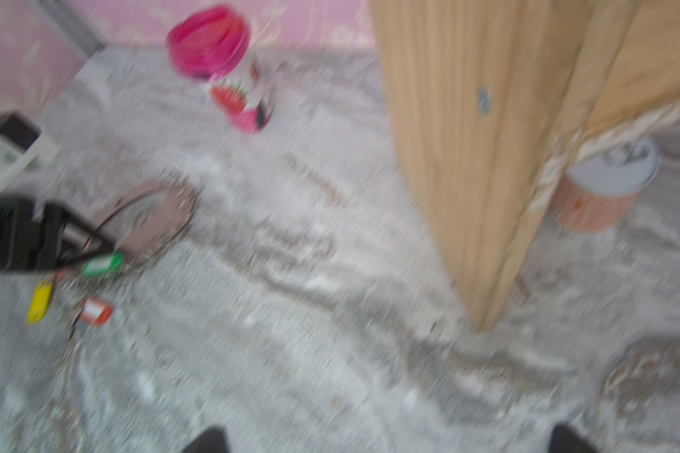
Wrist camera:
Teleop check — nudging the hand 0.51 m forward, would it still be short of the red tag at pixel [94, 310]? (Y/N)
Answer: N.
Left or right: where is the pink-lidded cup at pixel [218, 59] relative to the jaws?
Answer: Left, no doubt.
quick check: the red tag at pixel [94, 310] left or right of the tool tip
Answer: Left for the red tag at pixel [94, 310].
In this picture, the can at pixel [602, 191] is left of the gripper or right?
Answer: From what I can see, right.
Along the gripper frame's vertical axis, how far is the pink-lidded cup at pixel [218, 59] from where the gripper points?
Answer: Target offset 0.107 m up.
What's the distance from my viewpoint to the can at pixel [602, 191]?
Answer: The can at pixel [602, 191] sits about 0.262 m away.
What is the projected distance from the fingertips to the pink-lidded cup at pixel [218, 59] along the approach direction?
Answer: 0.352 m.
